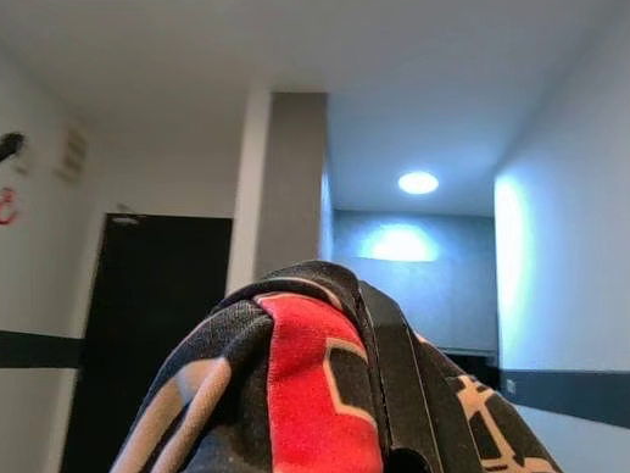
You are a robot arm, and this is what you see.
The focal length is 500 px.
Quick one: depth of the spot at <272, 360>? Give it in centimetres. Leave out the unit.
6.9
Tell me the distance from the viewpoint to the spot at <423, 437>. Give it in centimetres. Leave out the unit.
6.4
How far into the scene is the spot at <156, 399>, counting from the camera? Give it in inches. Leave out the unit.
3.0
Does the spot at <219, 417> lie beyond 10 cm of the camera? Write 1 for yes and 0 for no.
0
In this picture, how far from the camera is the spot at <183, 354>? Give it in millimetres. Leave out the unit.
80
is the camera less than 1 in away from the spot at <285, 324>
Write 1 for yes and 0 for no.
0
